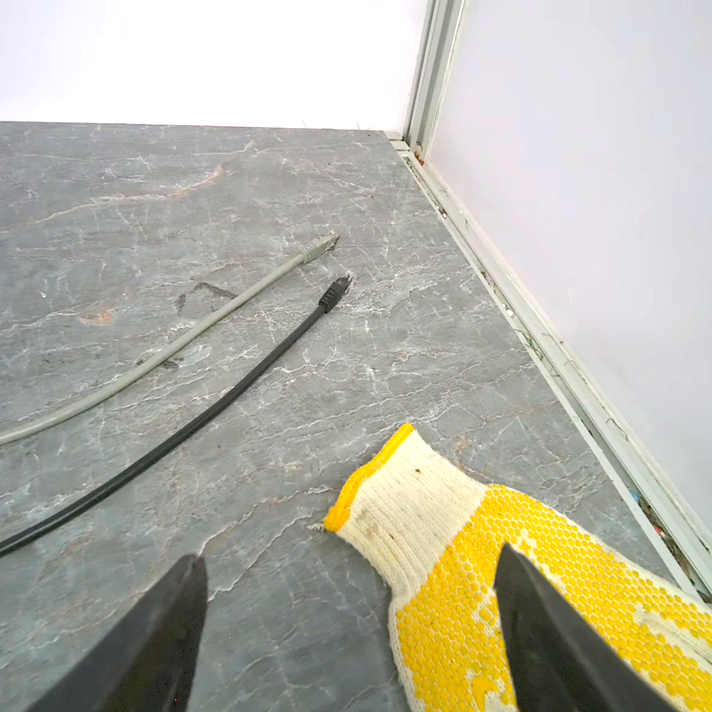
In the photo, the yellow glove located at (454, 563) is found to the right of the gripper.
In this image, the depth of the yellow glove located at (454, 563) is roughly 20.1 cm.
